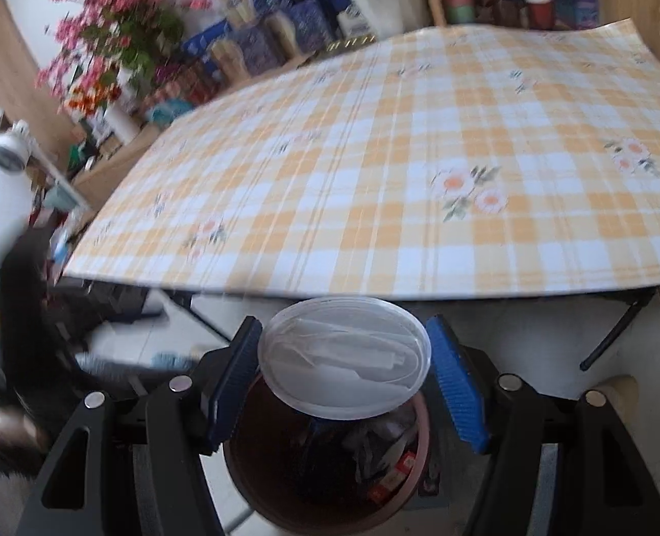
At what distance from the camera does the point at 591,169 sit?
0.20 m

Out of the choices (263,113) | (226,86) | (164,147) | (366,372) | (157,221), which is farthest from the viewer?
(226,86)

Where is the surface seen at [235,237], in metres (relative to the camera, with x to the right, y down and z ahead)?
(-0.098, -0.031, 0.317)

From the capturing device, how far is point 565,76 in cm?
28.2

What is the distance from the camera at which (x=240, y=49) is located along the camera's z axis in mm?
756

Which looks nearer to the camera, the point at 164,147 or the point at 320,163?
the point at 320,163

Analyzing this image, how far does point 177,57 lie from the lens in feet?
2.92

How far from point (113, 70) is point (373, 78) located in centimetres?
112.7

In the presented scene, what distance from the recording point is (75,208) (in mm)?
1156

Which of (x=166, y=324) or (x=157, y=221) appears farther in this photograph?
(x=166, y=324)

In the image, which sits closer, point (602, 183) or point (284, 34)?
point (602, 183)

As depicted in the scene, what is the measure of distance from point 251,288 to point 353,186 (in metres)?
0.13

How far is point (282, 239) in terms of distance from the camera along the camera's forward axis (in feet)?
0.94

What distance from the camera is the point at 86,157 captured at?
135.0cm

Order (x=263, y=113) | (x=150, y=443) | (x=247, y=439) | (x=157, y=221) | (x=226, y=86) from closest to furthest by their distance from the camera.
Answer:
(x=150, y=443) → (x=247, y=439) → (x=157, y=221) → (x=263, y=113) → (x=226, y=86)

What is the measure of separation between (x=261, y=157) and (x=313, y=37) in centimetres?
61.4

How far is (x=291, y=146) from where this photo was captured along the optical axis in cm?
38.5

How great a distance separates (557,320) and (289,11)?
1.06 meters

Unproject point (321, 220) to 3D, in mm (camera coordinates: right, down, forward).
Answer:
(-8, -43, 282)

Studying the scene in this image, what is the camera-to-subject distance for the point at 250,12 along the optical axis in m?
0.67

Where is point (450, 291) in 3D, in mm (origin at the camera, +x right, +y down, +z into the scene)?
(79, 17, 197)

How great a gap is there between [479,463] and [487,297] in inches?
19.86

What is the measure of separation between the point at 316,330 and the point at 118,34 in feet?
4.22
